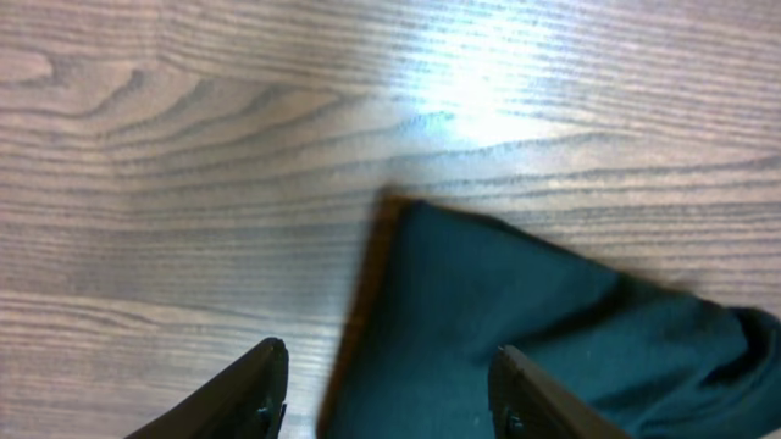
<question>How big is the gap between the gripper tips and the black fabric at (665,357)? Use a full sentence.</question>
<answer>The black fabric lies roughly 0.214 metres from the fingertips.</answer>
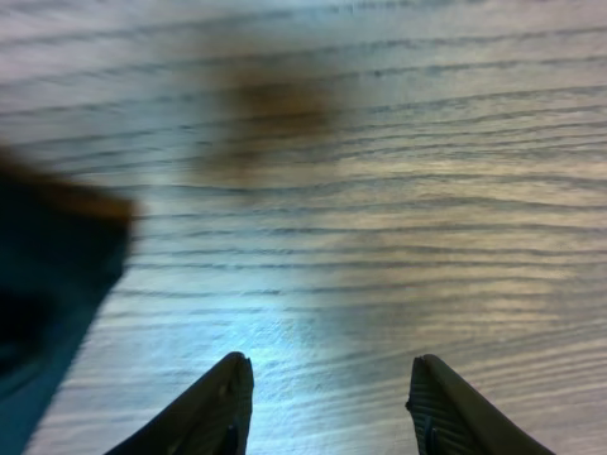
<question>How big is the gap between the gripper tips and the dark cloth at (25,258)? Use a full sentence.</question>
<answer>The dark cloth lies roughly 0.097 metres from the fingertips.</answer>
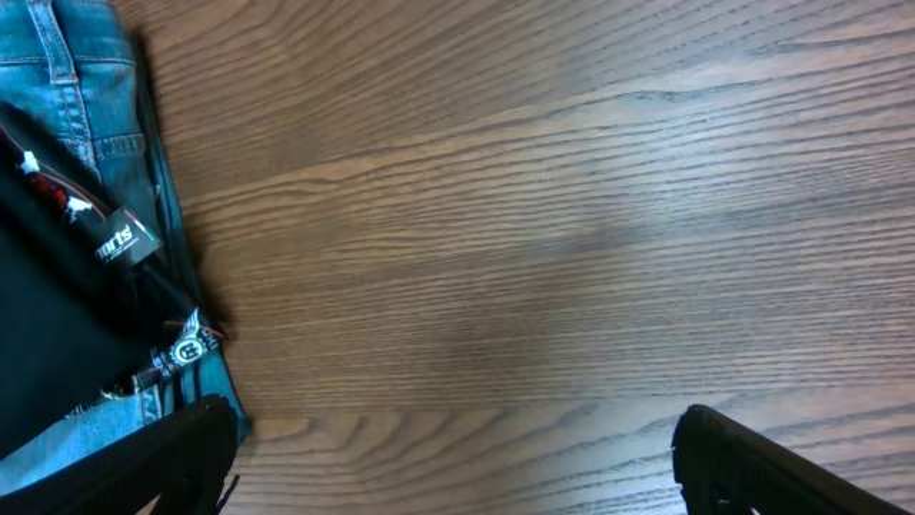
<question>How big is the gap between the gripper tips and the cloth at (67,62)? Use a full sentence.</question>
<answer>The cloth at (67,62) lies roughly 0.330 metres from the fingertips.</answer>
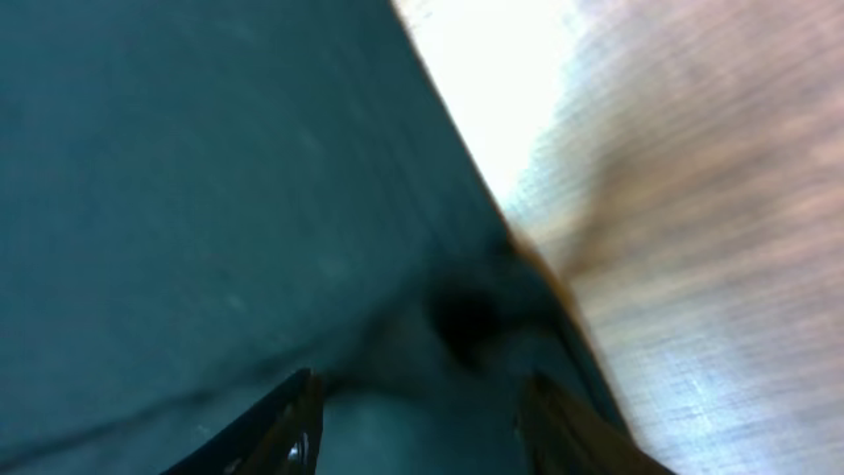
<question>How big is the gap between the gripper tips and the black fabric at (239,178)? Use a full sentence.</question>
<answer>The black fabric at (239,178) lies roughly 0.097 metres from the fingertips.</answer>
